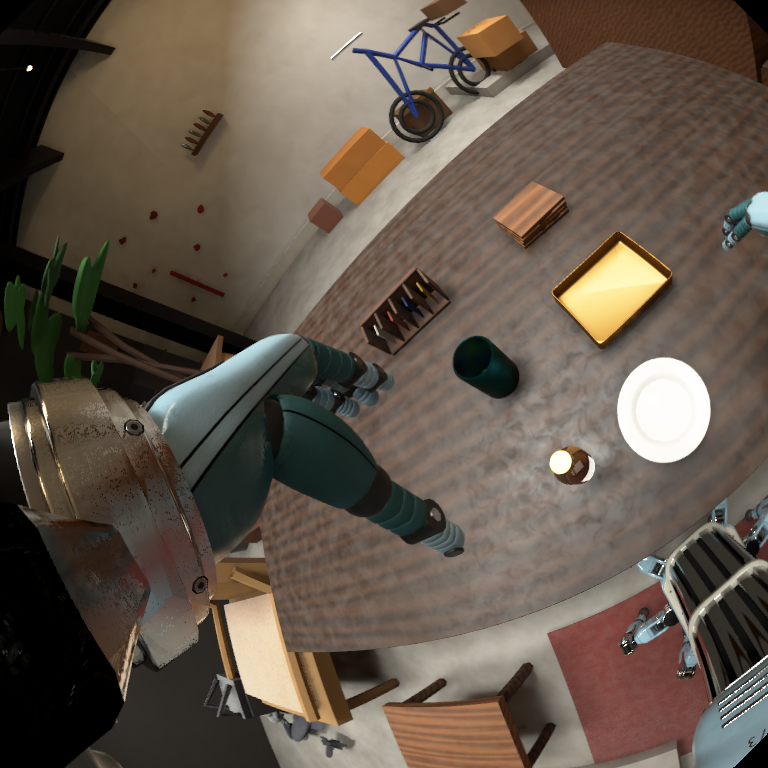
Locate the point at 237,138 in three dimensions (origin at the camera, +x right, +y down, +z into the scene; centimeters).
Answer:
(-167.5, -280.8, 252.3)

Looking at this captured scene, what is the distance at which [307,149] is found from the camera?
292.0cm

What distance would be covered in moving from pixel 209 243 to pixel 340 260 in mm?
1993

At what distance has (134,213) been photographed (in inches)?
103.41

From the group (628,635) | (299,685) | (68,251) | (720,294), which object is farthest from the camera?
(68,251)

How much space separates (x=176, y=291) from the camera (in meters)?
3.696

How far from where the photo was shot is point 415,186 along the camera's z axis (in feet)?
8.169

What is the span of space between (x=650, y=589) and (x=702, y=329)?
1.043m

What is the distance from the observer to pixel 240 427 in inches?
2.55

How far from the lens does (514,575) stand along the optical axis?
48.1 cm

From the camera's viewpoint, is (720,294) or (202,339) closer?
(720,294)

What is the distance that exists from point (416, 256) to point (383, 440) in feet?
1.896

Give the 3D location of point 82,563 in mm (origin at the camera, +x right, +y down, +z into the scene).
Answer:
(-20, 12, 11)

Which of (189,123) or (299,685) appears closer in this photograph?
(299,685)

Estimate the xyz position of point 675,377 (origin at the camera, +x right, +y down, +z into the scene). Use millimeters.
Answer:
(495, -11, 368)

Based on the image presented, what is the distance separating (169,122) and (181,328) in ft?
8.262

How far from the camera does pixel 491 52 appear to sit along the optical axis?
158.5 centimetres

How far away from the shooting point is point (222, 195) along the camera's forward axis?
2.993 m

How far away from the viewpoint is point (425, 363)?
79.2 cm

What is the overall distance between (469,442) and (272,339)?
0.598 m

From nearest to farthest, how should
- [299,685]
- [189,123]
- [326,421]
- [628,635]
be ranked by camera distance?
[326,421] → [628,635] → [299,685] → [189,123]

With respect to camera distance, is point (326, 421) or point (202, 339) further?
point (202, 339)

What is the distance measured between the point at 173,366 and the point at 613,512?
2.792 m
